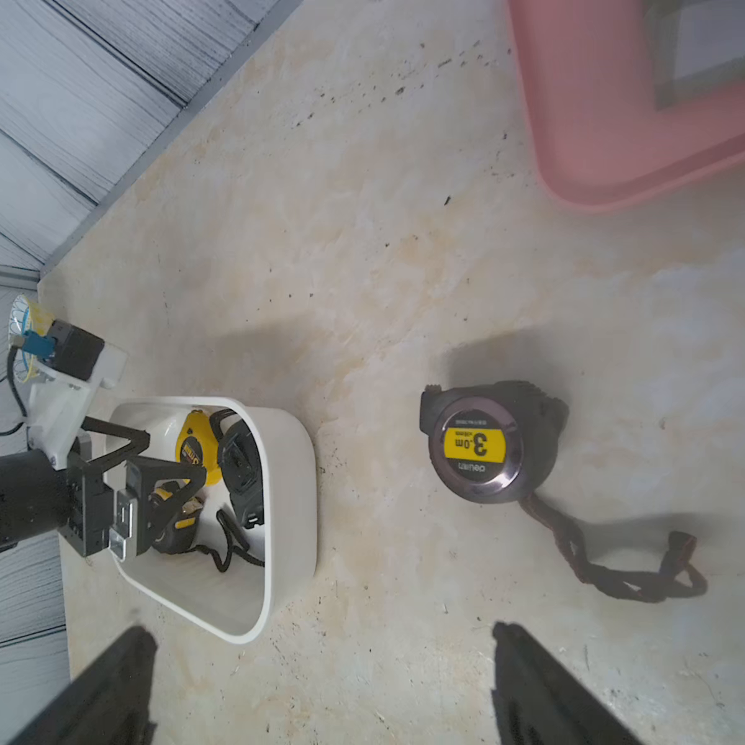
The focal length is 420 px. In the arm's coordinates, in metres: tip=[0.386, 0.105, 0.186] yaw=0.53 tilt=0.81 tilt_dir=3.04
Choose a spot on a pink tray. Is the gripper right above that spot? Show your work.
Pink tray: at (618, 151)
Going straight down, the gripper lands at: (534, 494)
Gap right in the picture ~ 0.035 m
Gap up in the picture ~ 0.159 m
Picture right, in the arm's axes = (cos(yaw), sin(yaw)) = (cos(0.53), sin(0.53)) = (0.863, 0.506)
Picture up, in the arm's axes = (-sin(yaw), cos(yaw)) = (-0.506, 0.863)
Move = gap right * picture right + gap up * picture up = 0.035 * (0.863, 0.506) + 0.159 * (-0.506, 0.863) = (-0.050, 0.155) m
New position = tip + move = (0.386, 0.105) + (-0.050, 0.155) = (0.336, 0.260) m
Length of the move = sqrt((-0.050)**2 + 0.155**2) = 0.163 m
Lined up (within 0.02 m)? 0.163 >= 0.02, so no
